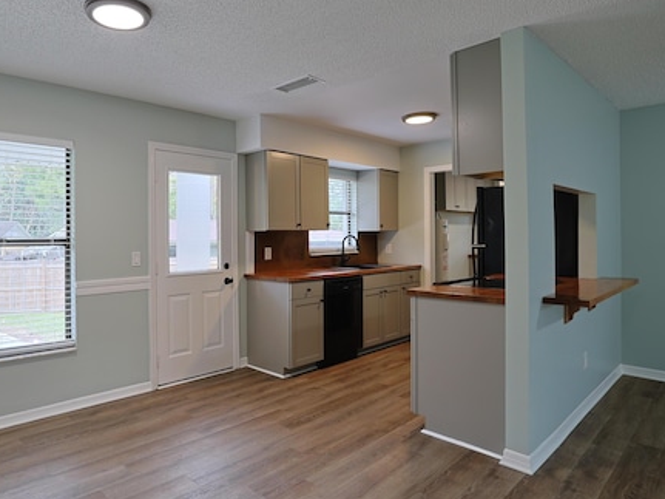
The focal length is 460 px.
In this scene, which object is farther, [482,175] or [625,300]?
[625,300]

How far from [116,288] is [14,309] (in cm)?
73

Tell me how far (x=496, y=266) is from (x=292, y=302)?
5.77ft

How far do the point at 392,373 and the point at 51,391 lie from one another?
9.61ft

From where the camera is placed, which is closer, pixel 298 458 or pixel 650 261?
pixel 298 458

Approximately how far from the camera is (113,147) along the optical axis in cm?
351

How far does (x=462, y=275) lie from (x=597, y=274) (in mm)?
2677

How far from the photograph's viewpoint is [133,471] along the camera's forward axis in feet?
8.05

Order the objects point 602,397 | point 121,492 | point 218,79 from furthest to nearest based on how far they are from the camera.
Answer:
point 602,397
point 218,79
point 121,492

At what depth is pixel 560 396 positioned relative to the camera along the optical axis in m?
3.13

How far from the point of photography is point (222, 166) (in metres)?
4.34

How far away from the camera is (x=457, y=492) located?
2.44 metres

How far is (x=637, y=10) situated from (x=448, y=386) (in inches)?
90.9

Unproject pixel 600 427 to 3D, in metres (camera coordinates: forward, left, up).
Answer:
(3.37, -1.79, -1.20)

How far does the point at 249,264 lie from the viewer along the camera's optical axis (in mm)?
4593

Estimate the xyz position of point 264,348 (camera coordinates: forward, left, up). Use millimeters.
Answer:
(4440, 683, -965)

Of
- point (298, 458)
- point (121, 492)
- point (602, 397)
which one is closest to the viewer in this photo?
point (121, 492)

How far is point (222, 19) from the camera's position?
2.38 m

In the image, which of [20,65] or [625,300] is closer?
[20,65]

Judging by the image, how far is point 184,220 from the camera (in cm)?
403

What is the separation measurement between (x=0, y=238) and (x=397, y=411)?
10.2 feet

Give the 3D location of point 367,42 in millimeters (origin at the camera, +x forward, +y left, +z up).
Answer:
(2769, -197, 1235)

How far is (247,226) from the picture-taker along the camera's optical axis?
4.56 m
